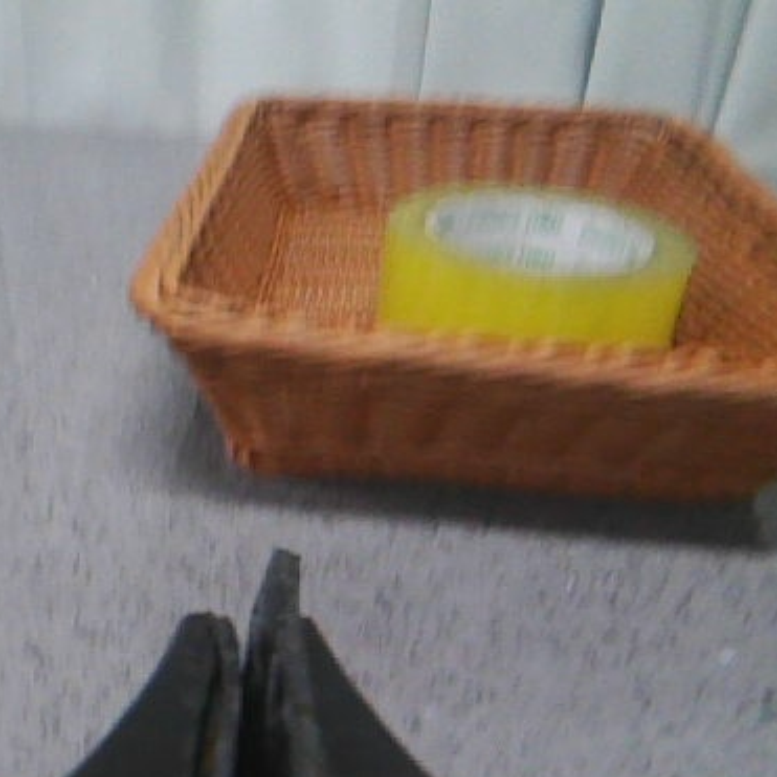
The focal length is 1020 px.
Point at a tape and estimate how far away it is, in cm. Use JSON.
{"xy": [528, 273], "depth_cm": 33.7}
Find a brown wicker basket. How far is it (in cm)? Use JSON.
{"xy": [304, 250], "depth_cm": 51.1}
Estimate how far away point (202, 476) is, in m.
0.340
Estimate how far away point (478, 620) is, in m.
0.281
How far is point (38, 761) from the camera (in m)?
0.233
